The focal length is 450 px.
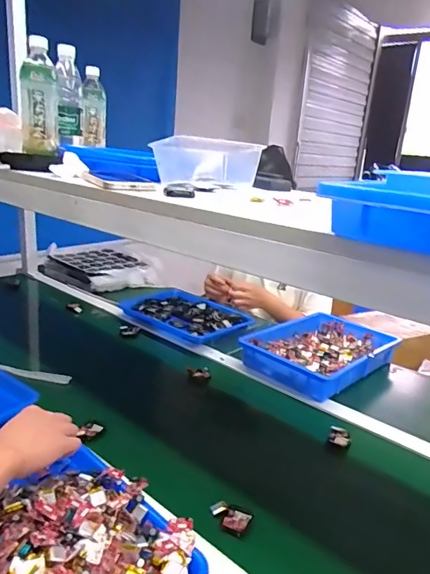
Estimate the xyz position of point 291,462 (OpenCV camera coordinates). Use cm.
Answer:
(20.1, 45.8, 116.8)

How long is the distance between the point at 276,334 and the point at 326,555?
61.1 cm

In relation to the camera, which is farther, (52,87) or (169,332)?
(169,332)

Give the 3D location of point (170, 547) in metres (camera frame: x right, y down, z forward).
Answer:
(-0.051, 0.299, 0.514)

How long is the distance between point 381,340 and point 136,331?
2.029ft

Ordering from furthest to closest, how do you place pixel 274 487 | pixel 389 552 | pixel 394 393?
1. pixel 274 487
2. pixel 394 393
3. pixel 389 552

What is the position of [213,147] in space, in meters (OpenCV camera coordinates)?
(-0.002, -0.225, 0.723)

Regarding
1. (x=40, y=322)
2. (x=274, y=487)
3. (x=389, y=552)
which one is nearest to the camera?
(x=389, y=552)

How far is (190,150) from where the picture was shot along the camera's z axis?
0.696 meters

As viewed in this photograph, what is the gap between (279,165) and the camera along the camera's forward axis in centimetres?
122.3

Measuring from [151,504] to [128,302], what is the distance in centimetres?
75.9

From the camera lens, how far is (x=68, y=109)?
0.847 metres

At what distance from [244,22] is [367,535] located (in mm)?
2611

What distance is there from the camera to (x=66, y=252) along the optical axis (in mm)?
1535

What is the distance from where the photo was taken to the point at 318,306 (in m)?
1.308

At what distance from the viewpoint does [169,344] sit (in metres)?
1.132

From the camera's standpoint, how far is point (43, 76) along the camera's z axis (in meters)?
0.751

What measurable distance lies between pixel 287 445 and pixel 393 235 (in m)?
0.956

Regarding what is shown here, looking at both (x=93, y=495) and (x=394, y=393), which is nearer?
(x=93, y=495)

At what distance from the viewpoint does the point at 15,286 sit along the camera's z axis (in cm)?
139.0

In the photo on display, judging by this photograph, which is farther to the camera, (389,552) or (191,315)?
(191,315)

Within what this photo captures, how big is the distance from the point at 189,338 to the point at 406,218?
801mm

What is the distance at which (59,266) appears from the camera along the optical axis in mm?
1474
